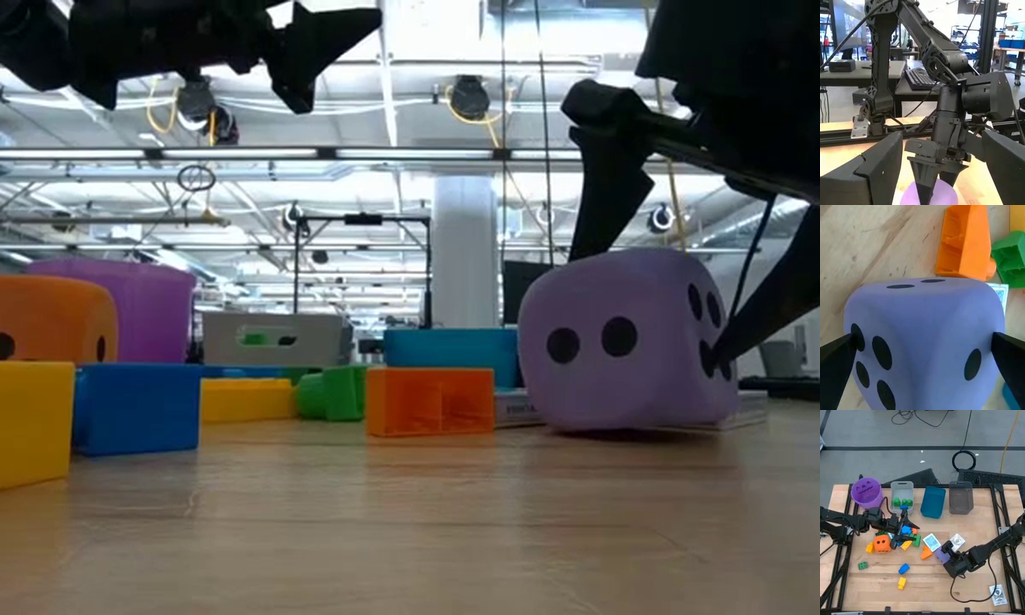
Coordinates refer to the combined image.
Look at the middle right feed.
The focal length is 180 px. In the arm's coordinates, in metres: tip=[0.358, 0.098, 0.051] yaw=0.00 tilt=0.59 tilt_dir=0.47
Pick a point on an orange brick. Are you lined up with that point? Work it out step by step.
Orange brick: pixel (964, 242)
Where the gripper would land: (923, 339)
Error right in the picture ≈ 0.058 m
Error up in the picture ≈ 0.069 m
Picture right, in the arm's axes = (cos(yaw), sin(yaw)) = (cos(0.00), sin(0.00)) = (1.000, 0.000)
Picture up, in the arm's axes = (-sin(yaw), cos(yaw)) = (0.000, 1.000)
Move = error right · picture right + error up · picture up = 0.058 · (1.000, 0.000) + 0.069 · (0.000, 1.000) = (0.058, 0.069) m
Goal = tip + move = (0.358, 0.098) + (0.058, 0.069) = (0.416, 0.167) m
Distance to move = √(0.058² + 0.069²) = 0.090 m
Lined up (within 0.02 m)? 0.090 ≥ 0.02, so no
